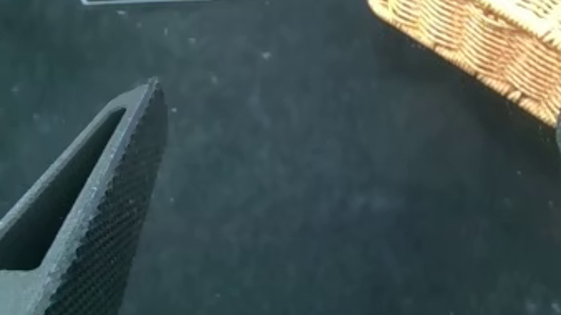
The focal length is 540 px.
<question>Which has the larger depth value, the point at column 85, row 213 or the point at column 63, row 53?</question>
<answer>the point at column 63, row 53</answer>
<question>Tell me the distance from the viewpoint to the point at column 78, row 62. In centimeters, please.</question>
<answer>approximately 37.4 cm</answer>
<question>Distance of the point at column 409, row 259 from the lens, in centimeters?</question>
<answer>approximately 28.1 cm</answer>
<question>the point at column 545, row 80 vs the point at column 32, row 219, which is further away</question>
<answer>the point at column 545, row 80</answer>
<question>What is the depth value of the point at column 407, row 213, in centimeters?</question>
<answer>approximately 29.2 cm</answer>
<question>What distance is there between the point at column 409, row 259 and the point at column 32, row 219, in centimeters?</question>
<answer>approximately 22.2 cm</answer>
